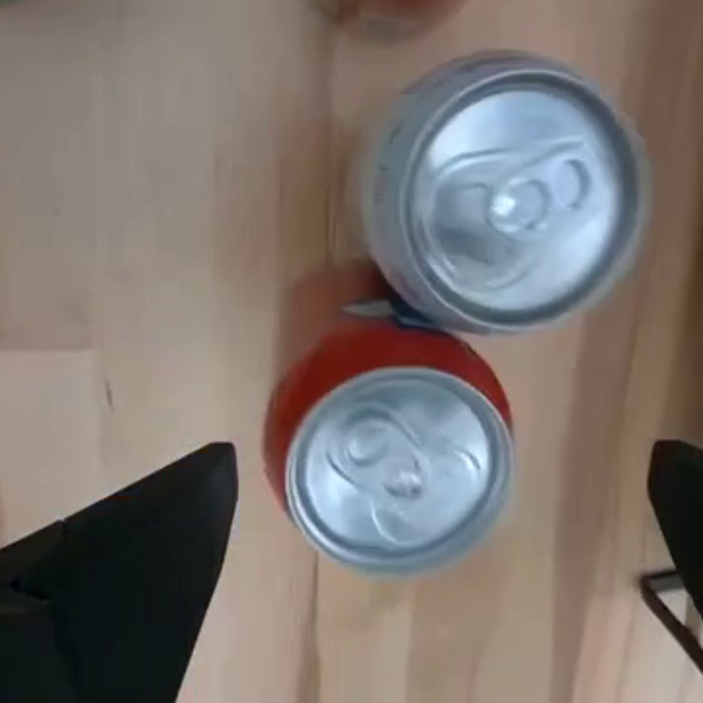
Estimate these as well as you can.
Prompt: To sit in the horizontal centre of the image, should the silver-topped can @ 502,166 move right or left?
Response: left

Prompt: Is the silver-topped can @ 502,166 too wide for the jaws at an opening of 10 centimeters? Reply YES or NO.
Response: NO

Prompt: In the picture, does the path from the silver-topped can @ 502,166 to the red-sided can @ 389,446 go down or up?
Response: down

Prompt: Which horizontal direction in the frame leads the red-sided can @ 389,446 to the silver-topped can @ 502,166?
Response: right

